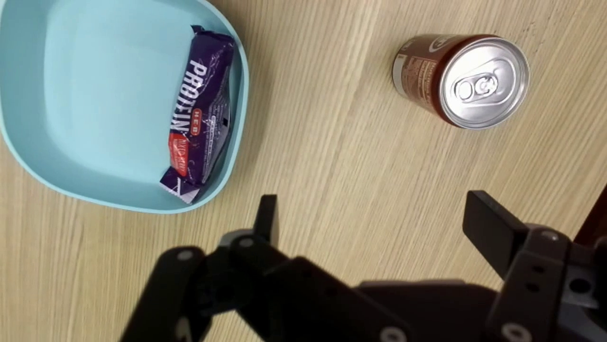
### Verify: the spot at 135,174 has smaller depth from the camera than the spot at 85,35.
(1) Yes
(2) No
2

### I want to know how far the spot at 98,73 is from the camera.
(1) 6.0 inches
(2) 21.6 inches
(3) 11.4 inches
3

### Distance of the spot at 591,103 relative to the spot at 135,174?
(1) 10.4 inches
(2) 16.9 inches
2

